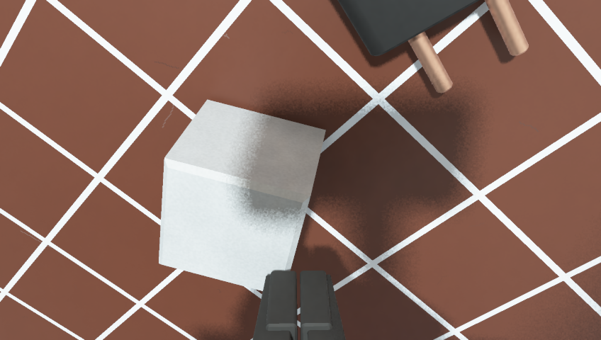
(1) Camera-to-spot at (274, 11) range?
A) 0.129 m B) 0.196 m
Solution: A
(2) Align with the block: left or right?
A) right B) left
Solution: B
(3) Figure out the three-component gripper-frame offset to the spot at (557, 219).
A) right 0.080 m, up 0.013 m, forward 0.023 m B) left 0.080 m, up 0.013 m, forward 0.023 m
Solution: A
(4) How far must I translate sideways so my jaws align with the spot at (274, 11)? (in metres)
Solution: left 0.006 m
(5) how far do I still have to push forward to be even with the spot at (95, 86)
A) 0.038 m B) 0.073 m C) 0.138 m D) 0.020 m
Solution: A
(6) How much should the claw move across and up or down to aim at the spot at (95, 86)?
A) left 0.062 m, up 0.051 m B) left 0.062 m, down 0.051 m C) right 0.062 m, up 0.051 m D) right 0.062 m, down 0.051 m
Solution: A
